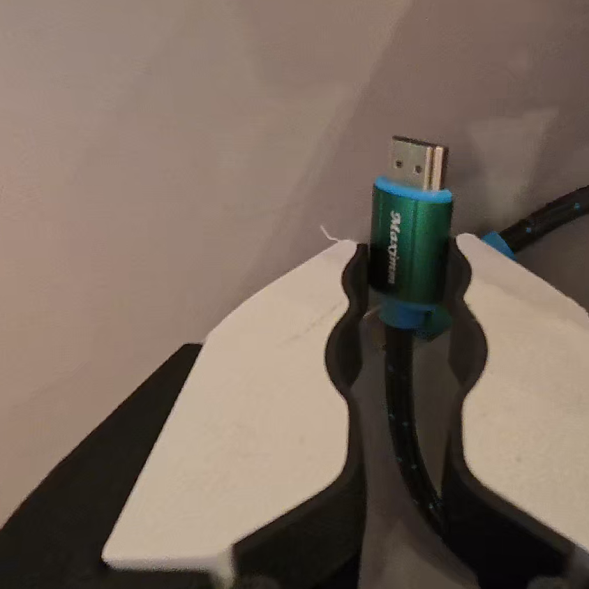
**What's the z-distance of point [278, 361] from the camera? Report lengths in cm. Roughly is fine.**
9 cm

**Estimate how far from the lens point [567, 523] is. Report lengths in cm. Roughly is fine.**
6 cm

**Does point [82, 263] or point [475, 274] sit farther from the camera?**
point [82, 263]

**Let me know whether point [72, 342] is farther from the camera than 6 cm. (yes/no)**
yes

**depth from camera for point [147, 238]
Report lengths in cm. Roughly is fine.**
15 cm

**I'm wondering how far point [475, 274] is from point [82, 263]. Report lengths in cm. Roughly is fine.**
10 cm

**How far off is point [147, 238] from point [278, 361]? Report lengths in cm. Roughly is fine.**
7 cm

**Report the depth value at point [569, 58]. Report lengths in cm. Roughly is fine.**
14 cm

